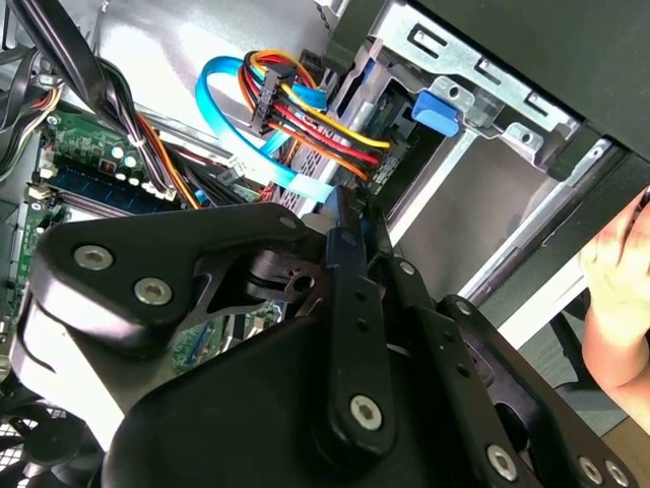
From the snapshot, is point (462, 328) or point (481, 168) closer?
point (462, 328)

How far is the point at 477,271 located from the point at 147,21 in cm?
24.7

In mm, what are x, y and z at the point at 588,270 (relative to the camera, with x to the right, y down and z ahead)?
(261, 29, 392)

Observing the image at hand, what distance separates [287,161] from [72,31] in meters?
0.118

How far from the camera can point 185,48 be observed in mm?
263

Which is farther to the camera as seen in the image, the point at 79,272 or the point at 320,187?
the point at 320,187

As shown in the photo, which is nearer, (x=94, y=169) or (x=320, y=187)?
(x=320, y=187)

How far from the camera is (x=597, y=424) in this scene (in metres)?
2.124

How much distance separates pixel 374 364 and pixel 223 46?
0.254 m

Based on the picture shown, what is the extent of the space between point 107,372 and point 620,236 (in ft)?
1.333

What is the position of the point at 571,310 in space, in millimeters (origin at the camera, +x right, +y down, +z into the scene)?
(528, 147, 850)

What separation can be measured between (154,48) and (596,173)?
0.261 metres

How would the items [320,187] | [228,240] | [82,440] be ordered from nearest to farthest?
[228,240], [320,187], [82,440]

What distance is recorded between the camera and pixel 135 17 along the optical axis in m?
0.250

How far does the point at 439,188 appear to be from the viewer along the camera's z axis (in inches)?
10.45

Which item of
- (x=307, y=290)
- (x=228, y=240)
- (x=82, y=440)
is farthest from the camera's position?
(x=82, y=440)

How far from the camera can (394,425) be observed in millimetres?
65

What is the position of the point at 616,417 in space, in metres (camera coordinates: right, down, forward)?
(1.538, 0.922, 2.085)

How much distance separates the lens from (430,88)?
0.445 feet

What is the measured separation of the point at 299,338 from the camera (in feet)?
0.272

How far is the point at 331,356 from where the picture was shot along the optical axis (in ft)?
0.236

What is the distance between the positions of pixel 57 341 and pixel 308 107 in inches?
4.07

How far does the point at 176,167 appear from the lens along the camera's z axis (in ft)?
0.791
